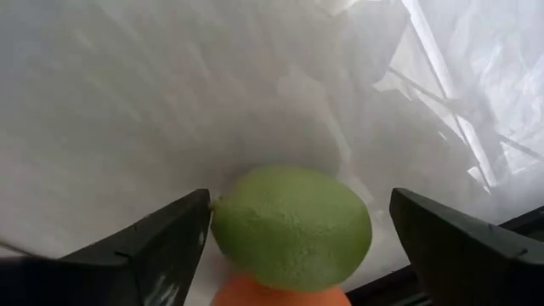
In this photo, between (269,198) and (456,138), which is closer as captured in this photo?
(269,198)

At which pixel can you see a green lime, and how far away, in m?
(291, 225), 0.084 m

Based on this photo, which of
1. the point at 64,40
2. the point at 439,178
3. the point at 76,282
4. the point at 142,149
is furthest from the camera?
the point at 439,178

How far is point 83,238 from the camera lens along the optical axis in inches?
4.81

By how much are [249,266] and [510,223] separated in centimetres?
14.5

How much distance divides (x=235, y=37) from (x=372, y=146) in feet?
0.212

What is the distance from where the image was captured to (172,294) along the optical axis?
0.077 meters

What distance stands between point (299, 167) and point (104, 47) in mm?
71

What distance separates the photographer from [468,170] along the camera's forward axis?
0.120 m

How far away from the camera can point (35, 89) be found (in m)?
0.081

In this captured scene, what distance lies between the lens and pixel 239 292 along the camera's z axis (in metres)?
0.122

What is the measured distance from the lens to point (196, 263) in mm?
93

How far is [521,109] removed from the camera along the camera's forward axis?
103 mm

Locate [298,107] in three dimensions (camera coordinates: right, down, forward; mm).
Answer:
(8, -16, 94)

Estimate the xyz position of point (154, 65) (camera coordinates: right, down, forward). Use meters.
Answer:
(-0.036, -0.026, 0.081)

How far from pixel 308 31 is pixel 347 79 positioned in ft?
0.067

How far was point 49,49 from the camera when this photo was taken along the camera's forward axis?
7.5 cm

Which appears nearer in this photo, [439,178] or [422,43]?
[422,43]
